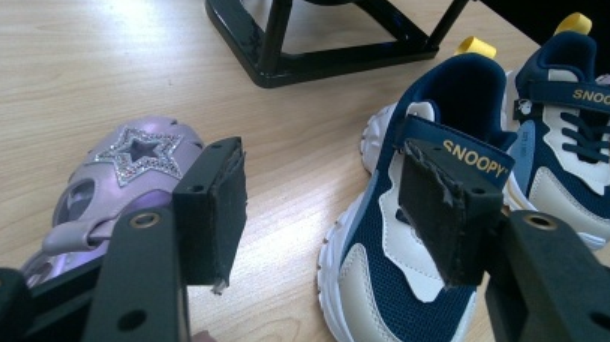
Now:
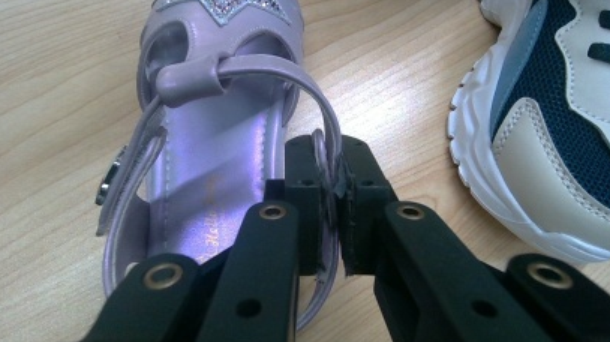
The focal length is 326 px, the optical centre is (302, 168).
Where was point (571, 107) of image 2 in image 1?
[385, 254]
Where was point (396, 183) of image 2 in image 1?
[267, 306]
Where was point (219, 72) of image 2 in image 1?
[89, 237]
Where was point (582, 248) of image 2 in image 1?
out of view
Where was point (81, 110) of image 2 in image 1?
[3, 230]
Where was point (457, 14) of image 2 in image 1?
[343, 163]
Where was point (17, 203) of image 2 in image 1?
out of view
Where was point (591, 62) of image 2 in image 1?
[397, 222]
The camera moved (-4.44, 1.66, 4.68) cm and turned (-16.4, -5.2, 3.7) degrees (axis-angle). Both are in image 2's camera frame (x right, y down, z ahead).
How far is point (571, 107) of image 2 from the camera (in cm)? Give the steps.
Same point in image 1: (385, 254)
Lens distortion: small
Without the rotation = (385, 254) rotated by (16.4, 5.2, -3.7) degrees = (417, 153)
Disparity in x = 417 - 571 = -154 px
Pixels from centre = 417 - 302 = 115 px
Depth = (focal length · move right - pixels from centre · move ahead) / disparity = (326 · (-4.44) - 115 · 4.68) / (-154) = (-1447.44 - 538.2) / (-154) = -1985.64 / (-154) = 12.9 cm
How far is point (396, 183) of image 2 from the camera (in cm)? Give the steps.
Same point in image 1: (267, 306)
Lens distortion: small
Without the rotation = (267, 306) rotated by (16.4, 5.2, -3.7) degrees = (304, 206)
Disparity in x = 304 - 396 = -92 px
Pixels from centre = 304 - 302 = 2 px
Depth = (focal length · move right - pixels from centre · move ahead) / disparity = (326 · (-4.44) - 2 · 4.68) / (-92) = (-1447.44 - 9.36) / (-92) = -1456.8 / (-92) = 15.8 cm
